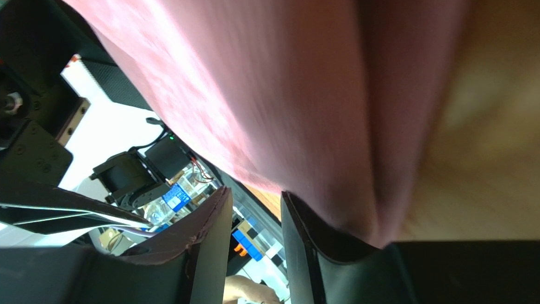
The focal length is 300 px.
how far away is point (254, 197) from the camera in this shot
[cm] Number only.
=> 35.5
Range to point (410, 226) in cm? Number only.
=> 8.4
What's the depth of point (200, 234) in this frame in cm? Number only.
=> 8.4
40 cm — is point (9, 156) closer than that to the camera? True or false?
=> True.
